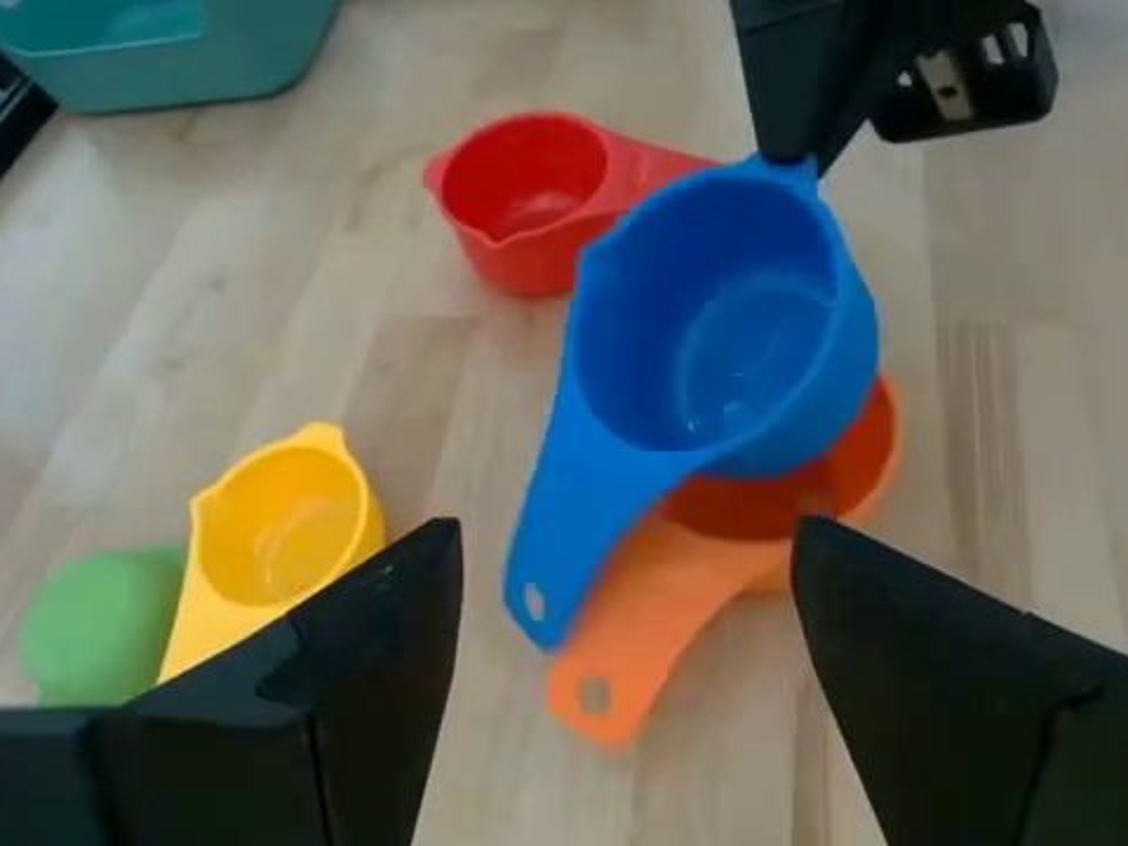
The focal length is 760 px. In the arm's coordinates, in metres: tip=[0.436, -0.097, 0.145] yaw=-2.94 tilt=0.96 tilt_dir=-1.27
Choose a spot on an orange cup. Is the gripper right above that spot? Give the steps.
Orange cup: at (703, 553)
Where the gripper would land: (670, 767)
Gap right in the picture ~ 0.014 m
Gap up in the picture ~ 0.045 m
Picture right, in the arm's axes = (cos(yaw), sin(yaw)) = (cos(-2.94), sin(-2.94)) = (-0.980, -0.200)
Picture up, in the arm's axes = (-sin(yaw), cos(yaw)) = (0.200, -0.980)
Move = gap right * picture right + gap up * picture up = 0.014 * (-0.980, -0.200) + 0.045 * (0.200, -0.980) = (-0.005, -0.047) m
Goal = tip + move = (0.436, -0.097) + (-0.005, -0.047) = (0.431, -0.144) m
Length of the move = sqrt((-0.005)**2 + (-0.047)**2) = 0.047 m
Lined up (within 0.02 m)? 0.047 >= 0.02, so no
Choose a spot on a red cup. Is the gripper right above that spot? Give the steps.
Red cup: at (536, 184)
Where the gripper would land: (670, 767)
Gap right in the picture ~ -0.039 m
Gap up in the picture ~ 0.243 m
Picture right, in the arm's axes = (cos(yaw), sin(yaw)) = (cos(-2.94), sin(-2.94)) = (-0.980, -0.200)
Picture up, in the arm's axes = (-sin(yaw), cos(yaw)) = (0.200, -0.980)
Move = gap right * picture right + gap up * picture up = -0.039 * (-0.980, -0.200) + 0.243 * (0.200, -0.980) = (0.087, -0.230) m
Goal = tip + move = (0.436, -0.097) + (0.087, -0.230) = (0.523, -0.327) m
Length of the move = sqrt(0.087**2 + (-0.230)**2) = 0.246 m
Lined up (within 0.02 m)? 0.246 >= 0.02, so no
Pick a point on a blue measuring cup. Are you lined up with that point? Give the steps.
Blue measuring cup: at (720, 367)
Where the gripper would land: (670, 767)
Gap right in the picture ~ 0.024 m
Gap up in the picture ~ 0.086 m
Picture right, in the arm's axes = (cos(yaw), sin(yaw)) = (cos(-2.94), sin(-2.94)) = (-0.980, -0.200)
Picture up, in the arm's axes = (-sin(yaw), cos(yaw)) = (0.200, -0.980)
Move = gap right * picture right + gap up * picture up = 0.024 * (-0.980, -0.200) + 0.086 * (0.200, -0.980) = (-0.006, -0.089) m
Goal = tip + move = (0.436, -0.097) + (-0.006, -0.089) = (0.430, -0.186) m
Length of the move = sqrt((-0.006)**2 + (-0.089)**2) = 0.089 m
Lined up (within 0.02 m)? 0.089 >= 0.02, so no
